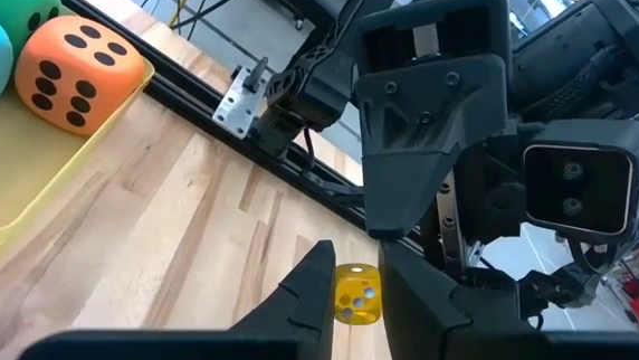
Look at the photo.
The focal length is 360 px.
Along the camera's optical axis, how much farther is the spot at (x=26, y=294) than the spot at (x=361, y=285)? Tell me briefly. My estimate is 6.1 inches.
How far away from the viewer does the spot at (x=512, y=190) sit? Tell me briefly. Looks like 7.0 inches.
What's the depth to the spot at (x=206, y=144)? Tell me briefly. I'd say 18.7 inches.
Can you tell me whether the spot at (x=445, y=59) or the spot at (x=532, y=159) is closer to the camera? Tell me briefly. The spot at (x=445, y=59) sits closer.
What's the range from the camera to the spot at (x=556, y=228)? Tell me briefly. The camera is 6.9 inches from the spot at (x=556, y=228).
